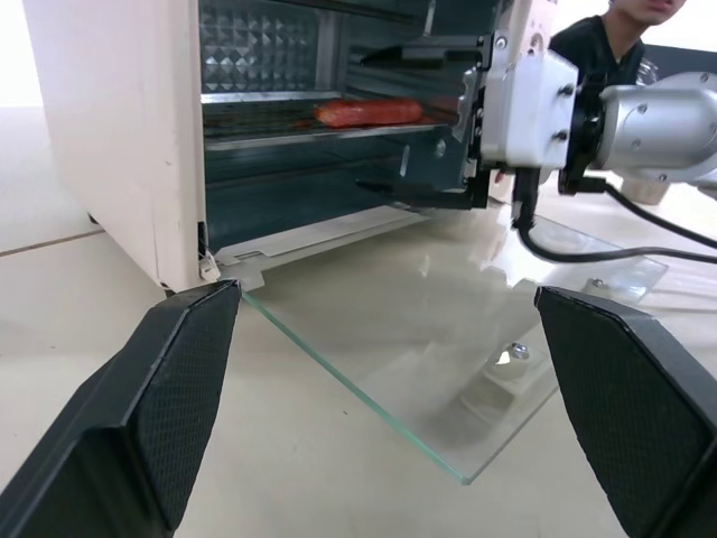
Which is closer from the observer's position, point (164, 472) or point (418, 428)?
point (164, 472)

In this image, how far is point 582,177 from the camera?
10.32 inches

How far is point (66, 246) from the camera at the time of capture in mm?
286

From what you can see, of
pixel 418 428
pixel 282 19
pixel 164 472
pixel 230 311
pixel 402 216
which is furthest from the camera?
pixel 282 19

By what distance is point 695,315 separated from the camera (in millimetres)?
296

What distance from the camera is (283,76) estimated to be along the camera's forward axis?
45.2 centimetres

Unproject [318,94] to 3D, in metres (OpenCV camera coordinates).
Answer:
(-0.041, -0.185, 0.462)

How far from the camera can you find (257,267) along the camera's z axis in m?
0.219

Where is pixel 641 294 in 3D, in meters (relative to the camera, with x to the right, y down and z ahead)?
(0.203, 0.017, 0.313)

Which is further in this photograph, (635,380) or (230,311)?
(230,311)

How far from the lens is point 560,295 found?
94 mm

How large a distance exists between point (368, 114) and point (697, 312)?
0.262 m

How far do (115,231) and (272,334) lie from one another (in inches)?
4.37

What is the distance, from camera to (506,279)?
30.8 centimetres

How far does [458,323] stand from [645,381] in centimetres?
19.7

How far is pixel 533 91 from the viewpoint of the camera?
0.210 metres

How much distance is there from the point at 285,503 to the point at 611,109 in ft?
0.821

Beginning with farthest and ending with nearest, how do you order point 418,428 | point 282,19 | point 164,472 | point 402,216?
point 282,19
point 402,216
point 418,428
point 164,472

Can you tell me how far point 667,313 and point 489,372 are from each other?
0.521 ft

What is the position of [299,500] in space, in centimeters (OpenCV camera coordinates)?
(-2.1, 8.2, 15.5)

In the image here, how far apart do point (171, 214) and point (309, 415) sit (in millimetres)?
109

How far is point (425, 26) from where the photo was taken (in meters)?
0.380

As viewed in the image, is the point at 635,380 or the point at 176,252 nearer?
the point at 635,380
